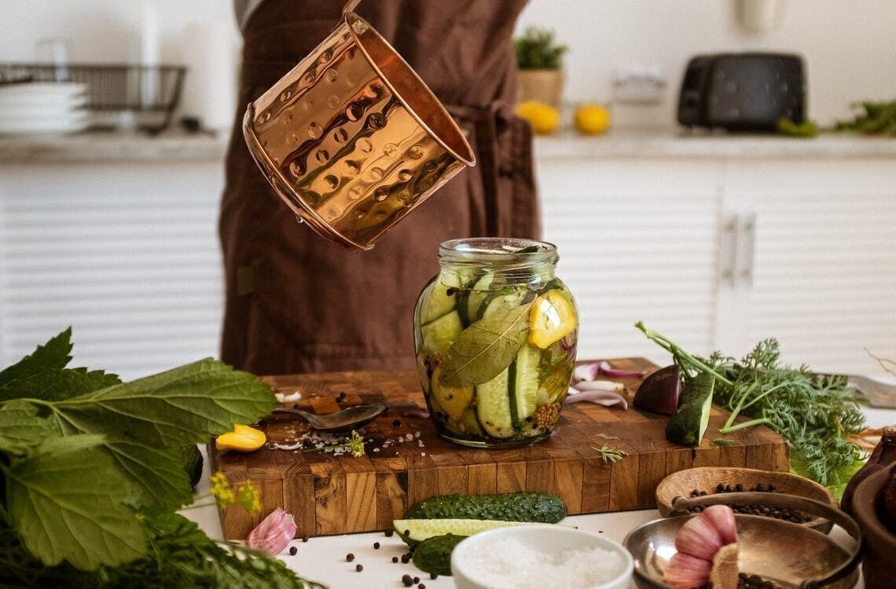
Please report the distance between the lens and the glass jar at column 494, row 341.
Roughly 1154 millimeters
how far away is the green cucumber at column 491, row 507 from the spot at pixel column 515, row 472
Roughly 51 millimeters
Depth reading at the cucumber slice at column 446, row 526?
Roughly 1109 millimeters
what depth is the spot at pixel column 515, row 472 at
Roughly 1171 millimeters
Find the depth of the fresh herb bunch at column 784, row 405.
Roughly 1275 millimeters
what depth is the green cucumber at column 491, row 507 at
Roughly 1129 millimeters
